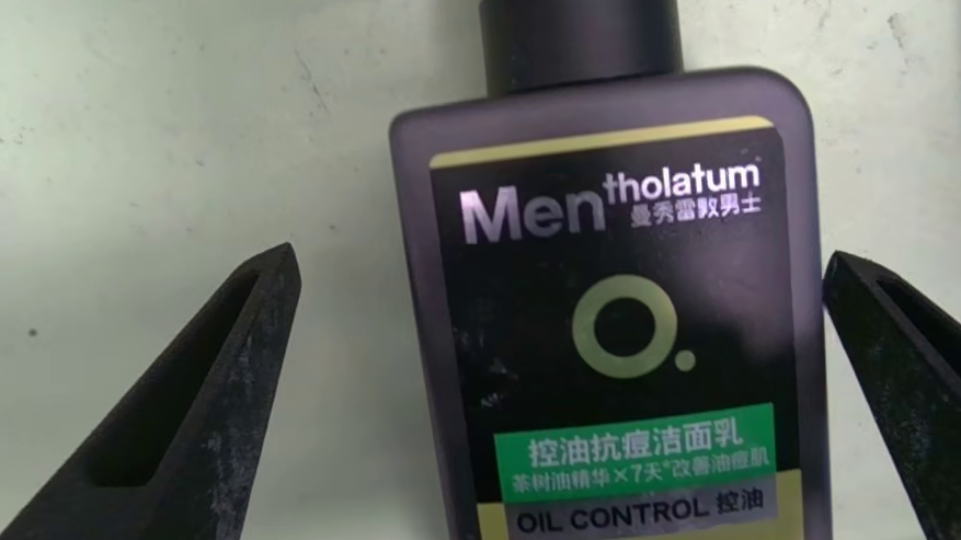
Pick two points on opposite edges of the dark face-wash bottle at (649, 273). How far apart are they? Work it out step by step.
Physical size ≈ 6.2 cm
Edge pixels: (414, 294), (819, 258)
Apparent size = √((819 − 414)² + (294 − 258)²) = 407 px
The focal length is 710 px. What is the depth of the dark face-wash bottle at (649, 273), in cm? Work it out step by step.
Depth = focal length × physical size ÷ apparent size = 710 × 6.2 ÷ 407 = 10.8 cm
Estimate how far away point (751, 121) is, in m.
0.102
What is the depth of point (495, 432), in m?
0.110
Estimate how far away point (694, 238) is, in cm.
10.4
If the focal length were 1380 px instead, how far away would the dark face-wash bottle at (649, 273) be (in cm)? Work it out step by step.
Depth = focal length × physical size ÷ apparent size = 1380 × 6.2 ÷ 407 = 21.0 cm
